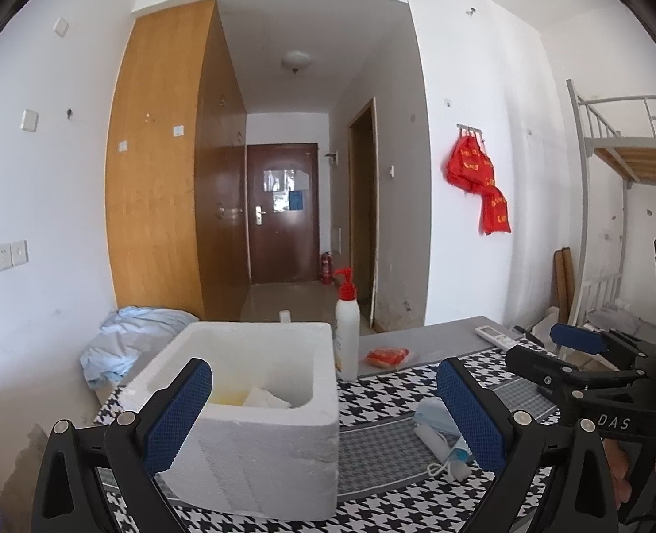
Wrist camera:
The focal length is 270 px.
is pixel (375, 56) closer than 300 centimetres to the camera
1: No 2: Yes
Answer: 2
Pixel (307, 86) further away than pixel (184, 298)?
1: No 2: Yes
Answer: 2
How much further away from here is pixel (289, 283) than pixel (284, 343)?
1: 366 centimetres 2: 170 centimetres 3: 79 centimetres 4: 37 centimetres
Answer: 1
